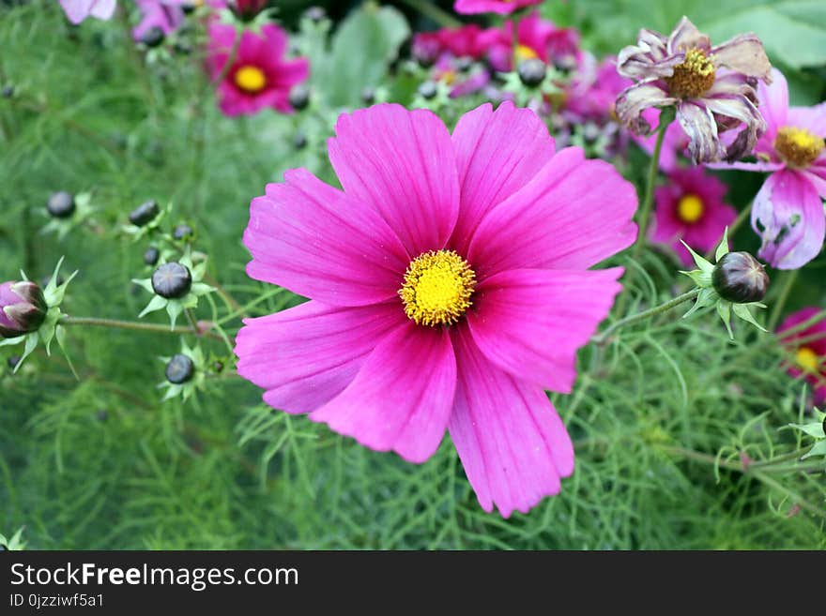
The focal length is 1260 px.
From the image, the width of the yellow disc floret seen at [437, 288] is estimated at 1.4 cm.
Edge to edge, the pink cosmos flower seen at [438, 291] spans 6.9 cm.
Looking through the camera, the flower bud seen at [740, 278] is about 22.9 cm away.
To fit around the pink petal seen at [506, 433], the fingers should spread 2.0 cm.
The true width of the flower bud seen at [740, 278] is 1.0 cm.
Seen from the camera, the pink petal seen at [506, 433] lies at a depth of 23.3 cm.
